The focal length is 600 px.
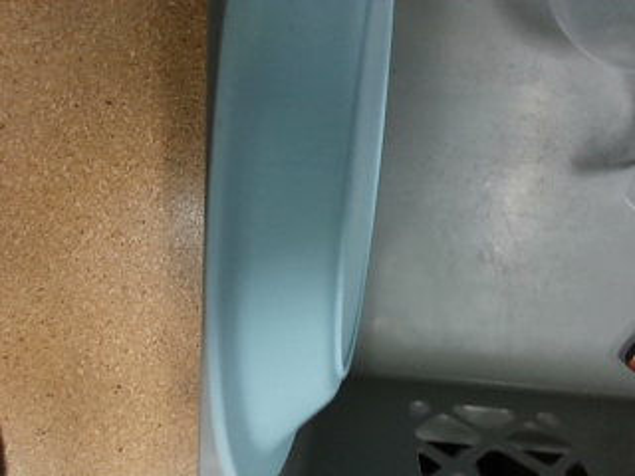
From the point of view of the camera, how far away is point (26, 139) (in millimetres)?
290

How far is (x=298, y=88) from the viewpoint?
0.09 metres

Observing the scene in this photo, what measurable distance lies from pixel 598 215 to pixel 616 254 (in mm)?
19

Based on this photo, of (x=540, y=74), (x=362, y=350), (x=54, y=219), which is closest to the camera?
(x=540, y=74)

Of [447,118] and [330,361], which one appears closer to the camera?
[330,361]

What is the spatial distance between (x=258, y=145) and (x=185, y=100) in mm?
209

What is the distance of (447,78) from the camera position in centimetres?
23.3

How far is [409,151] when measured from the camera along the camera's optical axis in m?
0.24

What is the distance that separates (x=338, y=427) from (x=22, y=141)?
199 millimetres

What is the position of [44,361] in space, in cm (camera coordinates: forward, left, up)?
(32.1, 14.9, -6.6)

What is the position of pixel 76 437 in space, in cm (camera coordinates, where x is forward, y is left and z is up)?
(33.3, 13.7, -10.9)

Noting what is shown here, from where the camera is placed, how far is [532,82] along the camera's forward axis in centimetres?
23.1

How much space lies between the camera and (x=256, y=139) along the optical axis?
87mm

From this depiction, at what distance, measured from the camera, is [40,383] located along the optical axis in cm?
32.5

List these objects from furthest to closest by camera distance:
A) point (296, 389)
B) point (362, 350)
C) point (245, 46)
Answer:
point (362, 350) > point (296, 389) > point (245, 46)

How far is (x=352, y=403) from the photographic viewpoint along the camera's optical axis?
0.803 ft

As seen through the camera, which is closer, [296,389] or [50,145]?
[296,389]

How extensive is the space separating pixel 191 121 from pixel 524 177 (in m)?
0.15

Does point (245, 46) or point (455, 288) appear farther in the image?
point (455, 288)

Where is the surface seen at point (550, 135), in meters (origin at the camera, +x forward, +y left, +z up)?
(0.235, -0.086, 0.039)

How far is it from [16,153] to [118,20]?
0.266 ft

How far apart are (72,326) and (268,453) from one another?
0.22 meters

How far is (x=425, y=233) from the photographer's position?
0.814ft
